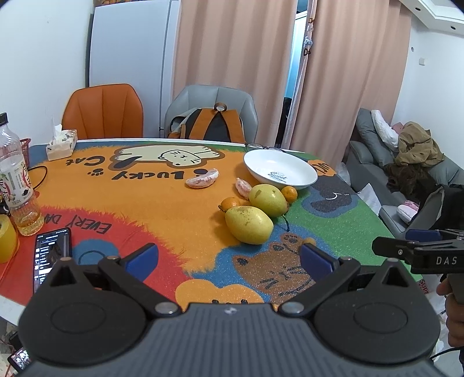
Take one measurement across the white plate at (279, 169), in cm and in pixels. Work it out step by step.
True span: about 20.0 cm
Edges: (243, 158), (315, 180)
Span in the image = sqrt((315 - 243)^2 + (180 - 158)^2) = 75 px
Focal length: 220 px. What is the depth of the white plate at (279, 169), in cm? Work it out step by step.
Distance from the camera = focal length * true span / span in the image = 220 * 20.0 / 75 = 58.7 cm
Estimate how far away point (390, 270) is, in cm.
7.5
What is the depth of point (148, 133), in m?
1.25
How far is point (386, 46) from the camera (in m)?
1.45
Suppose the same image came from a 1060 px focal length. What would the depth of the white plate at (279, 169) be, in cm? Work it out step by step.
Distance from the camera = focal length * true span / span in the image = 1060 * 20.0 / 75 = 282.7 cm
